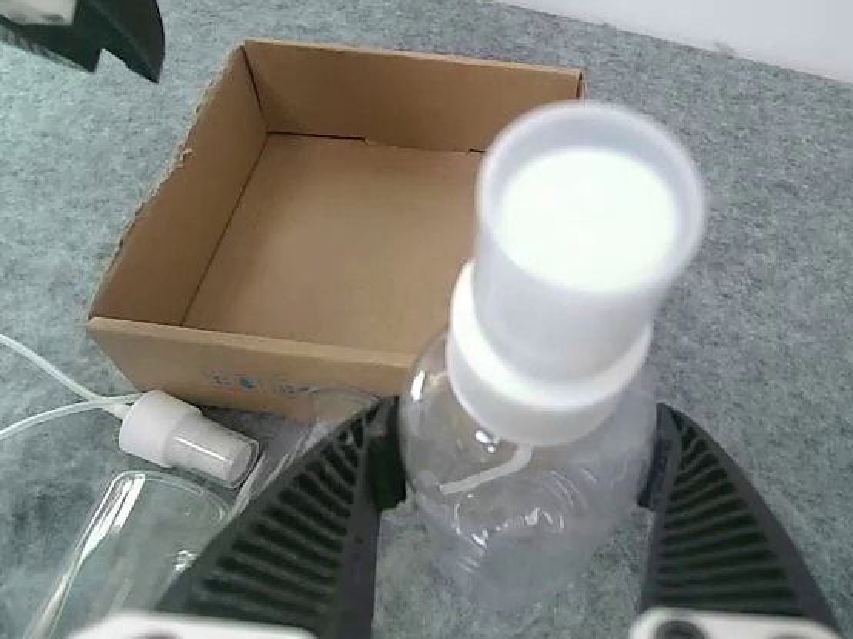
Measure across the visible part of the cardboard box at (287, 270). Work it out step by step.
True span ~ 16.1 cm
Endpoints: (208, 404), (416, 54)
Span in the image = sqrt((416 - 208)**2 + (404 - 54)**2) = 407 px
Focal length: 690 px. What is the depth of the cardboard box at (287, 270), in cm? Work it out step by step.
Distance from the camera = focal length * true span / span in the image = 690 * 16.1 / 407 = 27.3 cm
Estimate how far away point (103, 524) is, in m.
0.23
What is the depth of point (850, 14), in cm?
35.5
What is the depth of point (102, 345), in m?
0.23
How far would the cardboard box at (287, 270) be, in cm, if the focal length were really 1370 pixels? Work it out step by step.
Distance from the camera = focal length * true span / span in the image = 1370 * 16.1 / 407 = 54.2 cm
